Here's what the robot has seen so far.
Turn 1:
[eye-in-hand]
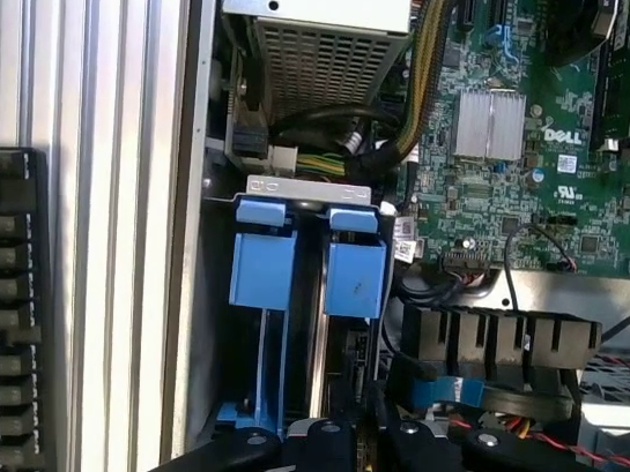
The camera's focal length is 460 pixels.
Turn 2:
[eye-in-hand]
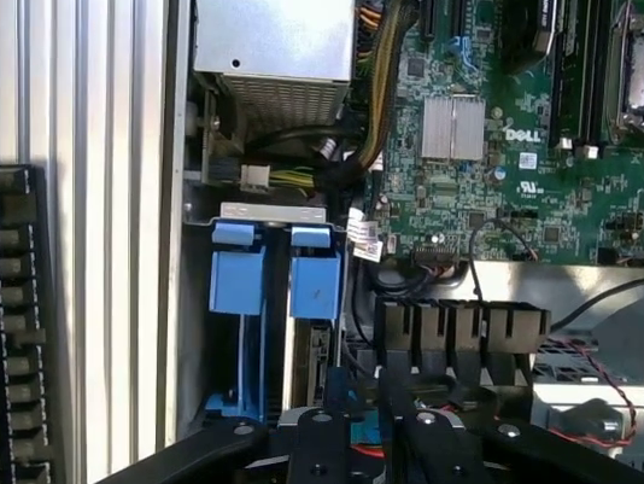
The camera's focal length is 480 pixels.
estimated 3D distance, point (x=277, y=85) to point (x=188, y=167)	53 mm
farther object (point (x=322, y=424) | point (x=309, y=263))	point (x=309, y=263)
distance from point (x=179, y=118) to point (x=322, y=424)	131 mm
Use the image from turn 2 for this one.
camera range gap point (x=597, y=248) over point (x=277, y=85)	154 mm
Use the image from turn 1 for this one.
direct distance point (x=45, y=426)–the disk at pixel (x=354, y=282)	266 mm
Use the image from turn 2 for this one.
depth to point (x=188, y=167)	211 mm
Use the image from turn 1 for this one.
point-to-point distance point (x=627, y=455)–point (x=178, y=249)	219 mm
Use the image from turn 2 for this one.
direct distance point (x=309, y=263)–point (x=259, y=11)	103 mm
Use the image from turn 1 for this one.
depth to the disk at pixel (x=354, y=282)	164 mm
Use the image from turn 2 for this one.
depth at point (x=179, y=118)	184 mm
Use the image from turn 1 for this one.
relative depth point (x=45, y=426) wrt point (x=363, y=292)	139 mm
